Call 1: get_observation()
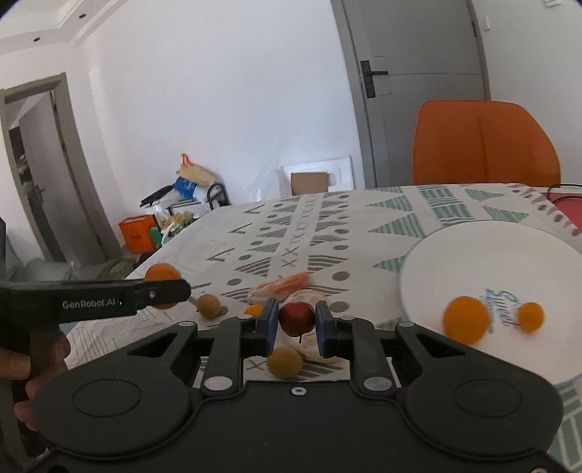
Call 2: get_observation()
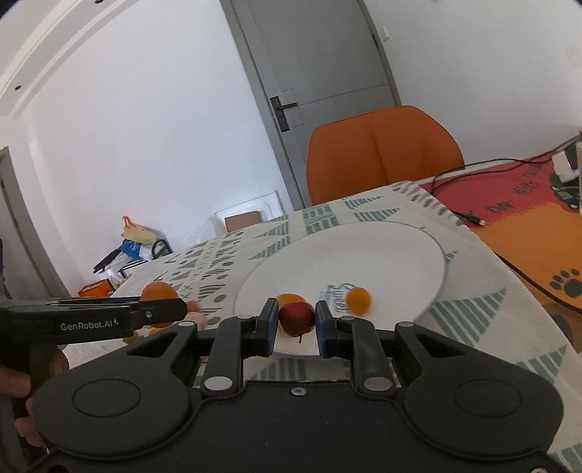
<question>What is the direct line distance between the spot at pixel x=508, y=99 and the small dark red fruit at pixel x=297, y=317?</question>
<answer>About 942 millimeters</answer>
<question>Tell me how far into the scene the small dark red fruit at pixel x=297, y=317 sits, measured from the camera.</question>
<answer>About 122 millimeters</answer>
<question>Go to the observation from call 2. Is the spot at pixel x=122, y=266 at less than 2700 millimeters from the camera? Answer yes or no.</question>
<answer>Yes</answer>
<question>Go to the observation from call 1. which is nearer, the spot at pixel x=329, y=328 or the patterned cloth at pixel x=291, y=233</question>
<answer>The spot at pixel x=329, y=328</answer>
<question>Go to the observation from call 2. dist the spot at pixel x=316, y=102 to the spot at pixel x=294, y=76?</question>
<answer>About 223 millimeters</answer>
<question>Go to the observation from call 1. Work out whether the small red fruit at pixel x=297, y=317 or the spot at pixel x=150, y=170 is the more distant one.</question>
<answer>The spot at pixel x=150, y=170</answer>
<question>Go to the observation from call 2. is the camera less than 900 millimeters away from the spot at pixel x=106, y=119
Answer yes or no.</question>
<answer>No</answer>
